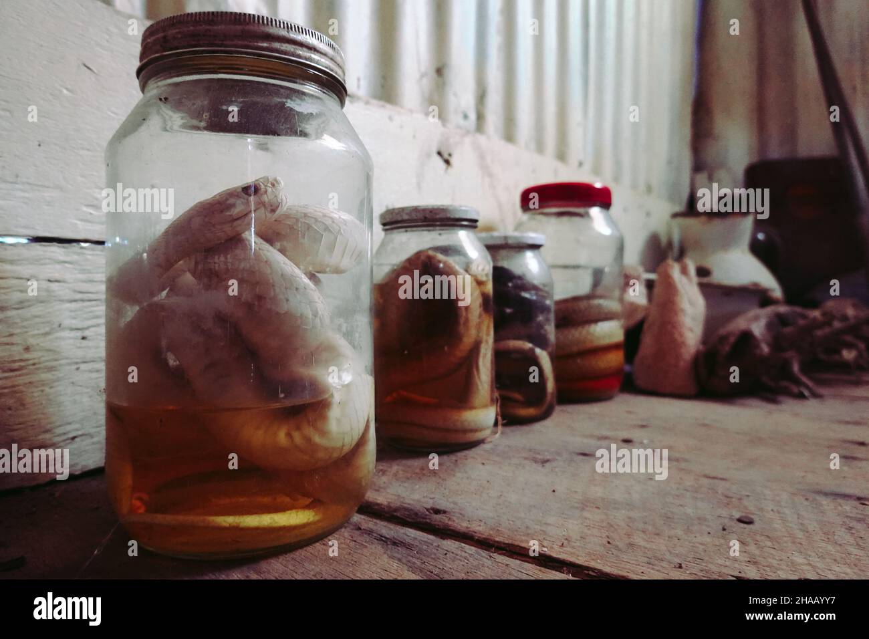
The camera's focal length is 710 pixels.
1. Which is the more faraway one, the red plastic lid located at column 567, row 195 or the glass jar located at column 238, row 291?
The red plastic lid.
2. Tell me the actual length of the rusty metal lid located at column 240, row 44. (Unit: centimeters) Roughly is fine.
9 cm.
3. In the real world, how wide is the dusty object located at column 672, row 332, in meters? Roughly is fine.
0.06 m.
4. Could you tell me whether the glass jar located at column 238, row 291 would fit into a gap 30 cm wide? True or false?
True.
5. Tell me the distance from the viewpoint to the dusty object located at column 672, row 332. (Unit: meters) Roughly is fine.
0.79 m.
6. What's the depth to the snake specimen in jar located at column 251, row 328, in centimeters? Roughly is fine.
32 cm.
